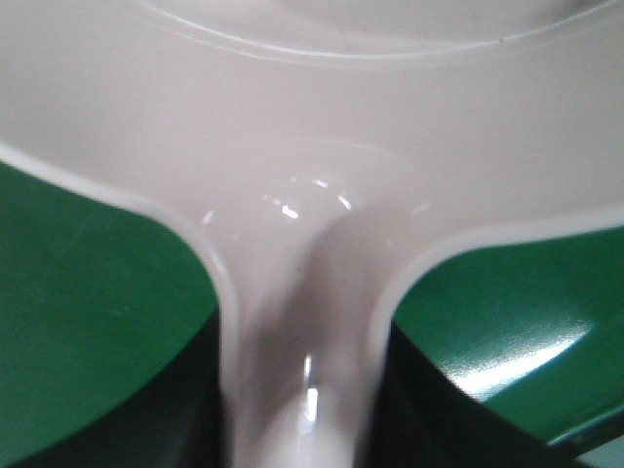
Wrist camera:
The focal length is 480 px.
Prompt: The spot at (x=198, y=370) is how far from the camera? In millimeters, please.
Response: Roughly 81 millimeters from the viewpoint.

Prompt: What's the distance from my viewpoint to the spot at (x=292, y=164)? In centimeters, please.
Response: It's about 13.2 centimeters away.

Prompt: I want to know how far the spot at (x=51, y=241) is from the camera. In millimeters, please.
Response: The camera is 192 millimeters from the spot at (x=51, y=241).

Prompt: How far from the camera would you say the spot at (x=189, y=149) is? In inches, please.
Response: Roughly 5.2 inches from the viewpoint.

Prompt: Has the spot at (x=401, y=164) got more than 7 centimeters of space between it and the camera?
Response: yes

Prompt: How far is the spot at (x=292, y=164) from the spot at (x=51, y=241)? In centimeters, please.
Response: roughly 11.5 centimeters

